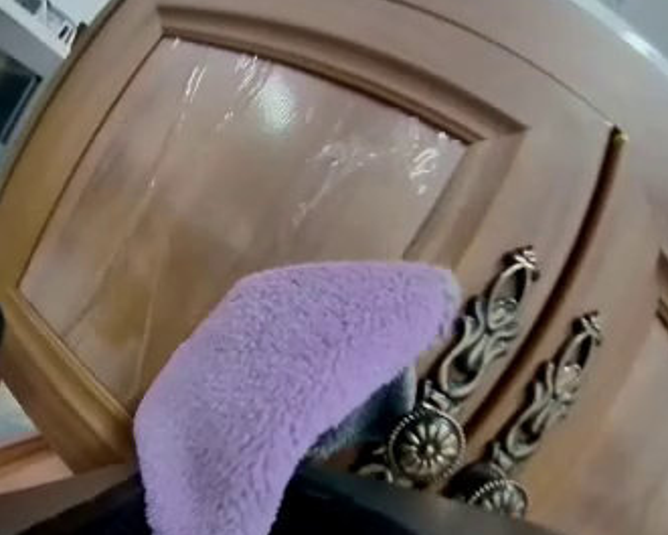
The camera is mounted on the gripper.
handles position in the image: (x=428, y=442)
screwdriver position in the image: Not in view
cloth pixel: (x=266, y=381)
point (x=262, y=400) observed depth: 2.5 inches
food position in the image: No food in this image
